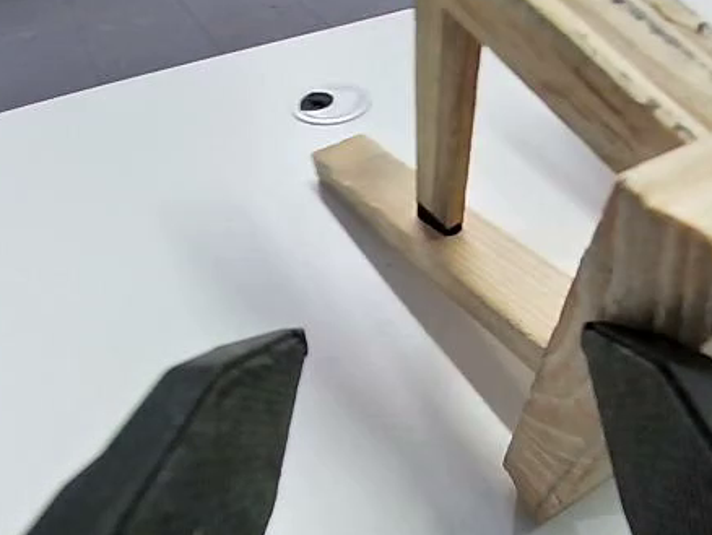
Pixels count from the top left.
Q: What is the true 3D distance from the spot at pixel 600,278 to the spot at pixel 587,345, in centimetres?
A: 1.2 cm
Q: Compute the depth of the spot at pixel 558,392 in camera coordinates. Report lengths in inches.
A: 4.6 in
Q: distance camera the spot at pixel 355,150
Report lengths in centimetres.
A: 31.2 cm
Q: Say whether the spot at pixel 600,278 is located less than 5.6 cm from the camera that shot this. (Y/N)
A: N
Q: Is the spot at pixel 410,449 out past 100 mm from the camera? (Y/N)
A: Y
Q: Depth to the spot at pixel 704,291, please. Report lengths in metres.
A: 0.067 m
